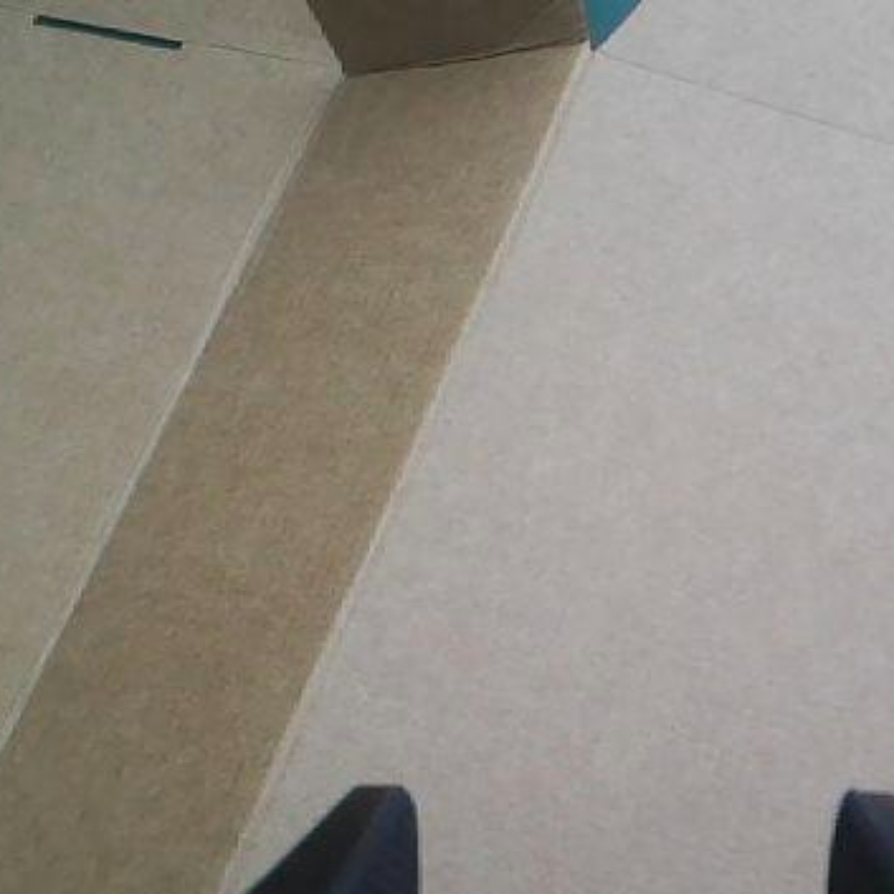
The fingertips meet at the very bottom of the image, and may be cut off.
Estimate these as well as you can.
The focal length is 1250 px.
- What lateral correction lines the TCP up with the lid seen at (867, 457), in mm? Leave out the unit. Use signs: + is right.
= +65
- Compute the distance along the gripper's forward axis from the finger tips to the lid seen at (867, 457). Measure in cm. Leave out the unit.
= 20.6
